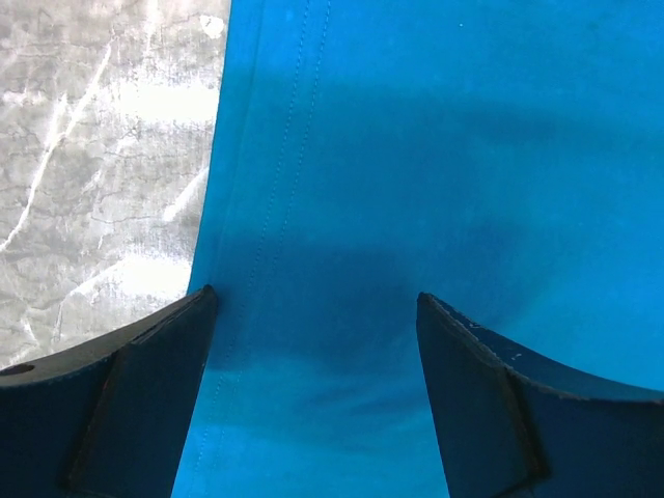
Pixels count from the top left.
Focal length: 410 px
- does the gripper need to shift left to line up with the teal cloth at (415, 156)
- nope
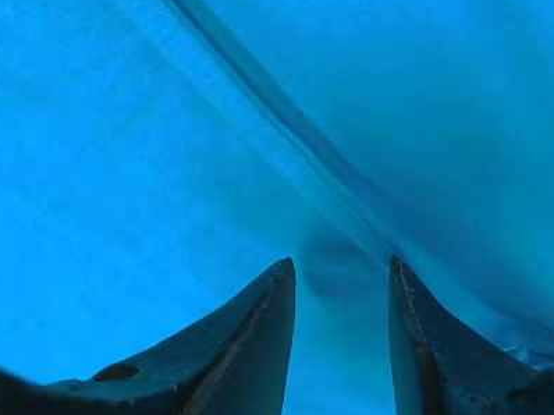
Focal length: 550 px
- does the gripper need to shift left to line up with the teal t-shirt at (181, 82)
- yep
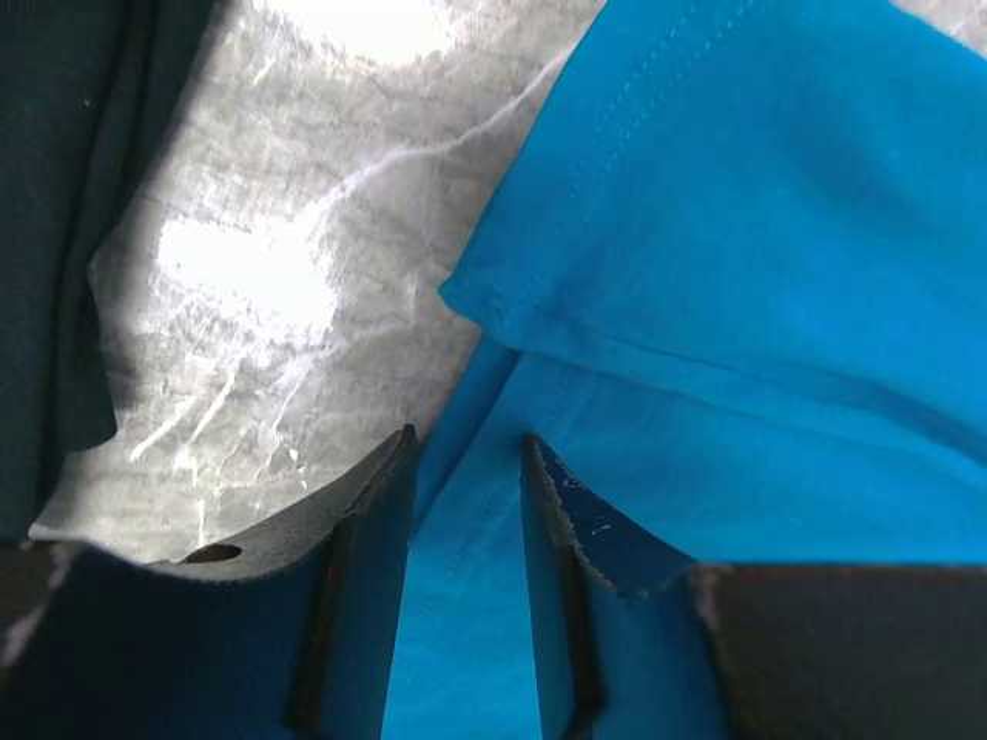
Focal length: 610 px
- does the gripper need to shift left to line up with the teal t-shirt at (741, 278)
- nope
